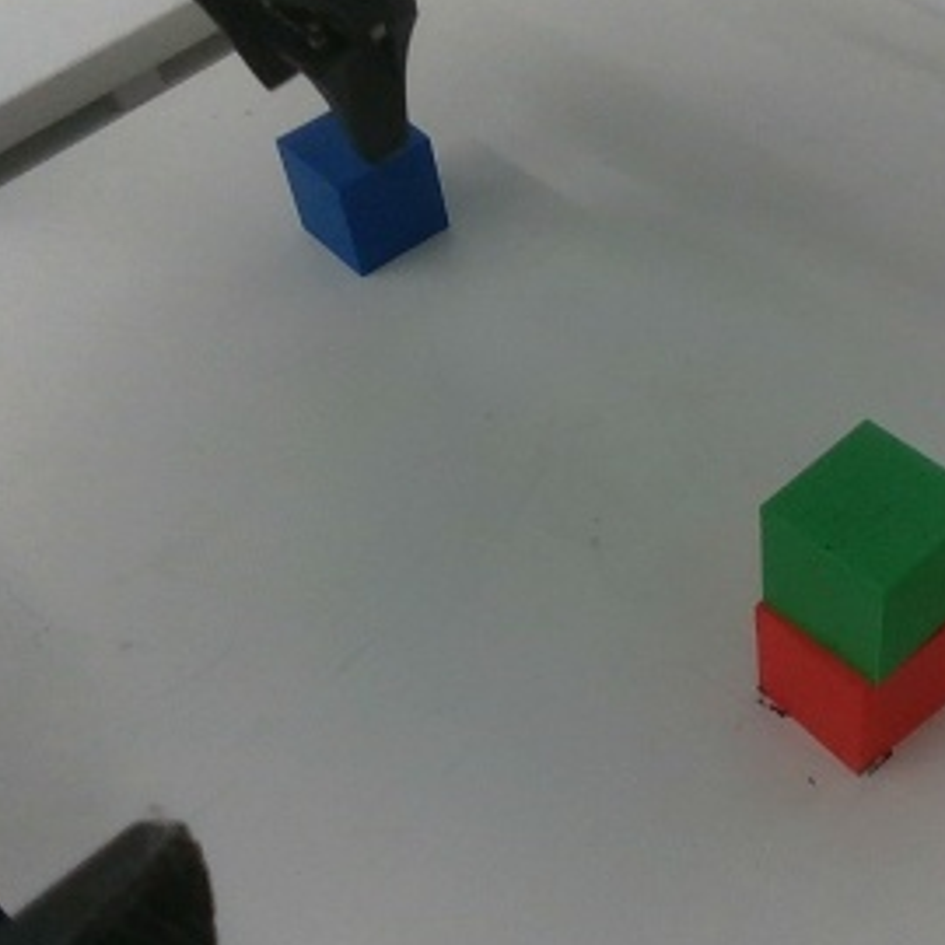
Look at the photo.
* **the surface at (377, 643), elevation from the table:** 0mm
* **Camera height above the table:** 481mm
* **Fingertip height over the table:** 367mm
